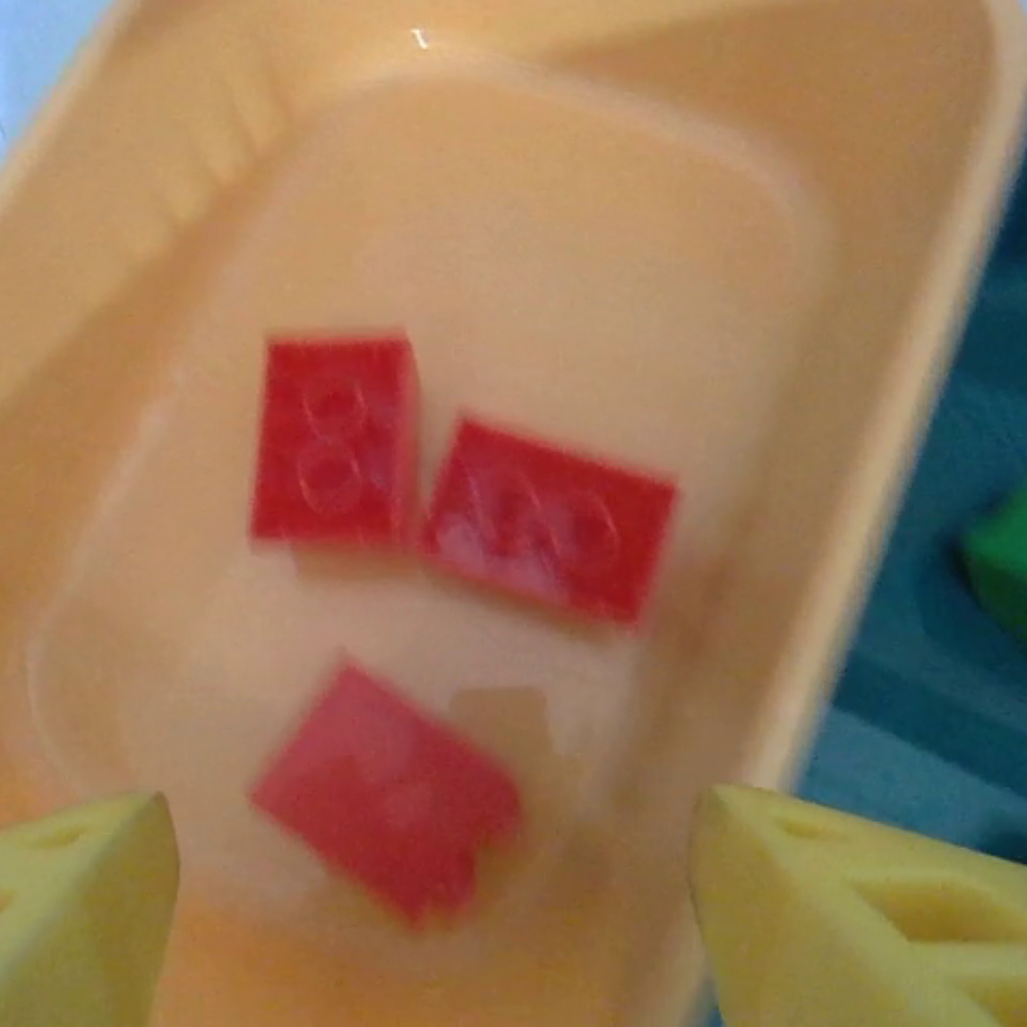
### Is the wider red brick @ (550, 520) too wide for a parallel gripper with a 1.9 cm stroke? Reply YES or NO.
YES

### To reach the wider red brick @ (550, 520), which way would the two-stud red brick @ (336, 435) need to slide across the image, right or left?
Right

